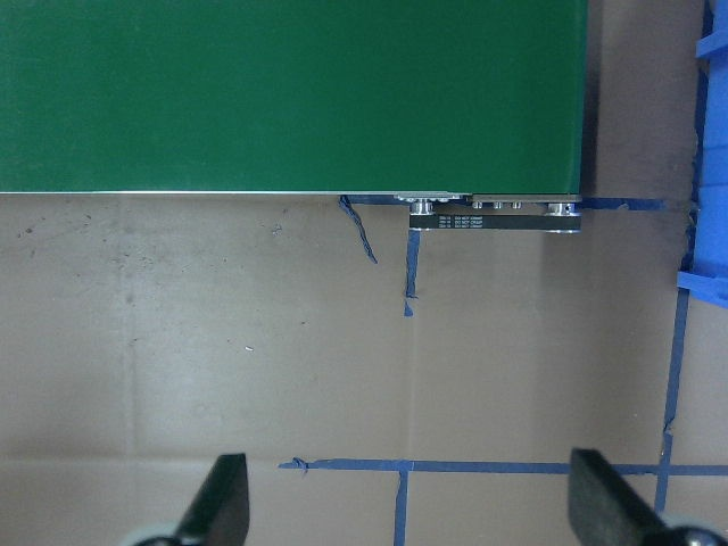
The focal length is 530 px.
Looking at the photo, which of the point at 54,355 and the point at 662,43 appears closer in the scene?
the point at 662,43

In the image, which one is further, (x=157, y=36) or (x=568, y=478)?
(x=568, y=478)

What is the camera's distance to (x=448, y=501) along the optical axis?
48.3 centimetres

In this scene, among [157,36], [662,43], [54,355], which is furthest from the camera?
[54,355]

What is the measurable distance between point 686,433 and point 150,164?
506mm

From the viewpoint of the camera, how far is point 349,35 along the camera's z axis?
14.46 inches

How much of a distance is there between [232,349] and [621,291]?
344 mm

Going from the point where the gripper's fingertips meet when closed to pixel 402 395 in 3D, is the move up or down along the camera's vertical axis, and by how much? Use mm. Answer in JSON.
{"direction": "down", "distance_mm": 51}

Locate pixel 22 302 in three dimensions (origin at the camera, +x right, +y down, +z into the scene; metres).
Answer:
(-0.301, 0.025, 0.461)

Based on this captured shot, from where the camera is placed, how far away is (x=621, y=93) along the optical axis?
0.44 meters

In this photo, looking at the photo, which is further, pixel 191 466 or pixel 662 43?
pixel 191 466

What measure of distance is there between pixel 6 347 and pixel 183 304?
164mm

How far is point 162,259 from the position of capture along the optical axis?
1.496 ft

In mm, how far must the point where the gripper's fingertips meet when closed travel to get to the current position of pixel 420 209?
266

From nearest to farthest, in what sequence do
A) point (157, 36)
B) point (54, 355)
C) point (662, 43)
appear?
point (157, 36), point (662, 43), point (54, 355)

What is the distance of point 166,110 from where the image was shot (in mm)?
373

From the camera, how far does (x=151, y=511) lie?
1.590 feet

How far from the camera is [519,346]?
1.529 feet

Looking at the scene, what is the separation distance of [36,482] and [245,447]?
19.5 centimetres

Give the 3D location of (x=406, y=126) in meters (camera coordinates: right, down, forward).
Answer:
(0.028, -0.104, 0.375)

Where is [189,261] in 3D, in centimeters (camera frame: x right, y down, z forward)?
(-15.3, -1.0, 45.6)

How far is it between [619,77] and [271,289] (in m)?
0.34

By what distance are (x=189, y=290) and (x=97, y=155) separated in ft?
0.44

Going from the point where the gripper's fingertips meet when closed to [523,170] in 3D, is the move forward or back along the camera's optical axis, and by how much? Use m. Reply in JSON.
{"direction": "forward", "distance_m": 0.217}

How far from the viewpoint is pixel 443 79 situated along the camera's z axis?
1.218ft

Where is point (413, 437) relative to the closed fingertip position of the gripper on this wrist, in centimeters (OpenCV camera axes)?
(3.1, 9.0, 31.6)

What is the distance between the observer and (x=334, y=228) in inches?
17.83
